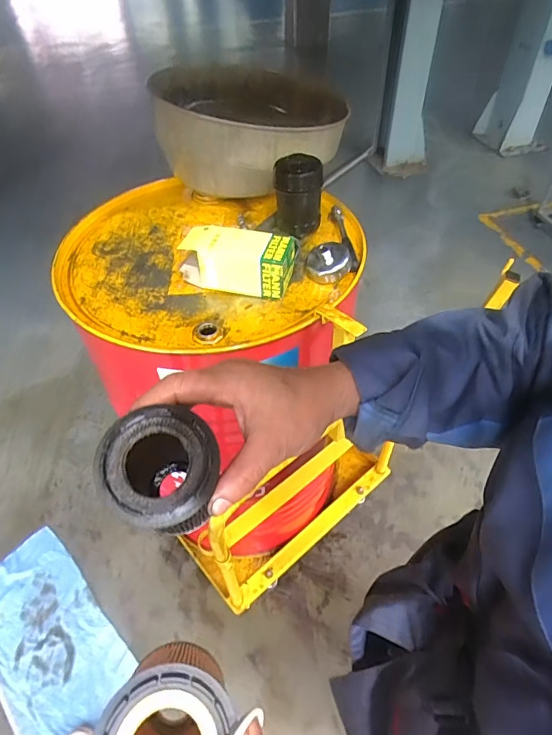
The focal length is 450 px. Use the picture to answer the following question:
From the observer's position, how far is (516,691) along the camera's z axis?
0.841 ft

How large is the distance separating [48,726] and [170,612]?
36.5 cm

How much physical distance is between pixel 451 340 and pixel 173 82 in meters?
1.003

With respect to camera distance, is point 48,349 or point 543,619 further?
point 48,349

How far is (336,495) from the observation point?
1326mm

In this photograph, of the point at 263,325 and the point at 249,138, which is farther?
the point at 249,138

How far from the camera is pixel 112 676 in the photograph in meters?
1.198

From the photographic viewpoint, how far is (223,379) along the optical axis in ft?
0.995

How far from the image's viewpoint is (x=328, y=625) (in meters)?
1.265

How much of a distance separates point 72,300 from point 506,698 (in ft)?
2.500

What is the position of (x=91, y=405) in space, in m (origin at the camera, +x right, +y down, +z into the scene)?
(-0.691, 0.143, 1.700)

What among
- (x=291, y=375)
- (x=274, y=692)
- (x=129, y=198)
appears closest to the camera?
(x=291, y=375)

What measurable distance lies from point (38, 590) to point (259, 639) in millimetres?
660

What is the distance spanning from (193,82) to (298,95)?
0.813 ft

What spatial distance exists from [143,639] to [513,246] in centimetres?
244.0

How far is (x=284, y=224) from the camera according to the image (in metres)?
0.909

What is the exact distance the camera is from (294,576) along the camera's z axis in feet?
4.351

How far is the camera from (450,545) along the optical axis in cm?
40.3

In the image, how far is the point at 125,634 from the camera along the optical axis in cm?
126.3

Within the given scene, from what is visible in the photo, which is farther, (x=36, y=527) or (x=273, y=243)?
(x=36, y=527)

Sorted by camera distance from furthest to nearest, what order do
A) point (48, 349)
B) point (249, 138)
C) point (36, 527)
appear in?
point (48, 349) → point (36, 527) → point (249, 138)

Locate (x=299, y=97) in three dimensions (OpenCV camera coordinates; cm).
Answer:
(5.3, -61.5, 103.3)

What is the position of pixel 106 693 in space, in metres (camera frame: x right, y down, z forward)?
(-0.437, 0.842, 1.174)
